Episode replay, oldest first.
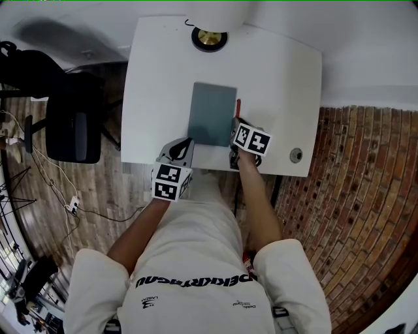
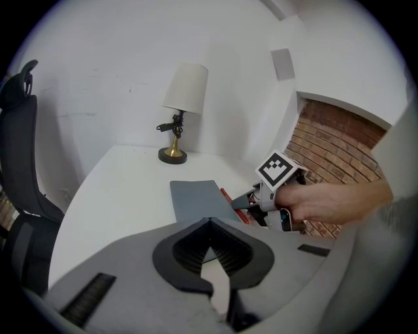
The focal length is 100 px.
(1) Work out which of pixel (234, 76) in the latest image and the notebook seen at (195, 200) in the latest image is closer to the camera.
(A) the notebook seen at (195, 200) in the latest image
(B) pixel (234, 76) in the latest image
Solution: A
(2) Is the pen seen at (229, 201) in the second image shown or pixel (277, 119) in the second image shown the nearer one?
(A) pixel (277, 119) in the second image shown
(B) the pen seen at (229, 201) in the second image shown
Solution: B
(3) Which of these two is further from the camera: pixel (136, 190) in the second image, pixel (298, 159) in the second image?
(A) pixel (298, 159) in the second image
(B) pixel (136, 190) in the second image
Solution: A
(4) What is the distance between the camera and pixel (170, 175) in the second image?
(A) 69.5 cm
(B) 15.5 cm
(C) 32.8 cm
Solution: C
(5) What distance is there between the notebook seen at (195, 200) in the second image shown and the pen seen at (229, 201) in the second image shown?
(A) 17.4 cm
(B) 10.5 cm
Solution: B
